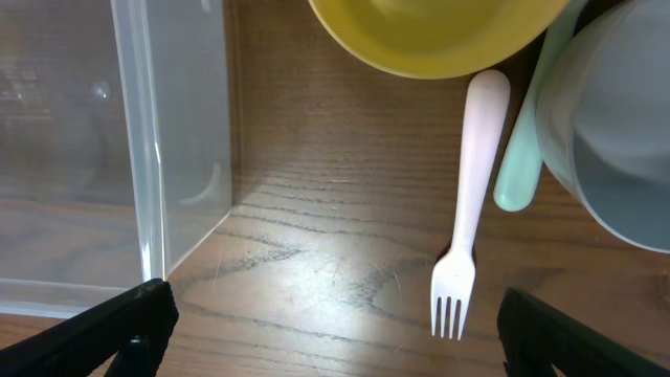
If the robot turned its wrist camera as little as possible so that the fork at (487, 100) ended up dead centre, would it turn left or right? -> right
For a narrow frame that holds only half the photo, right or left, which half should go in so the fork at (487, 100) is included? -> right
